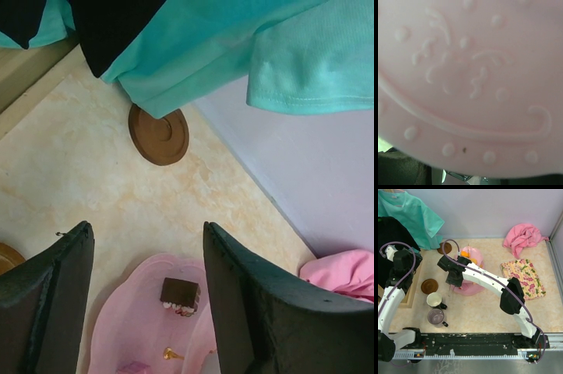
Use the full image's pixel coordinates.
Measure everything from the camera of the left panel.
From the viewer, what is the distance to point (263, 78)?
0.899 feet

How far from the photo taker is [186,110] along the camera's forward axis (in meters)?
0.56

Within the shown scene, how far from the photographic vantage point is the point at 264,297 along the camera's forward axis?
75mm

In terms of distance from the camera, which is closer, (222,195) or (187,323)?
(187,323)

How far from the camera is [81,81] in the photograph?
1.396ft

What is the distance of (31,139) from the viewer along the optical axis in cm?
36.4

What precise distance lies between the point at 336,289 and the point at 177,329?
0.40m

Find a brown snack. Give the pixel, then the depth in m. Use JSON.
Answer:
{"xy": [180, 294], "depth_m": 0.444}

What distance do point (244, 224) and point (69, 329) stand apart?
534mm

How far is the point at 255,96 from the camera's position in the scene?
0.28 m

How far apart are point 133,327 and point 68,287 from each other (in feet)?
1.13

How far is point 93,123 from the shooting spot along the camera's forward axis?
42.8 centimetres

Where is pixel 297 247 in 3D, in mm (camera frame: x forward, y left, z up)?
(731, -227, -126)

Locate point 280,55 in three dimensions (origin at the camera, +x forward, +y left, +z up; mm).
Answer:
(264, -70, 100)

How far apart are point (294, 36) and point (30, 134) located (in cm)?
28.3

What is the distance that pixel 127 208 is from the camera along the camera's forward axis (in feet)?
1.45

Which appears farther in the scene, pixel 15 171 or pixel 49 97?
pixel 49 97

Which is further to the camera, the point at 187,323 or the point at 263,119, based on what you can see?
the point at 263,119
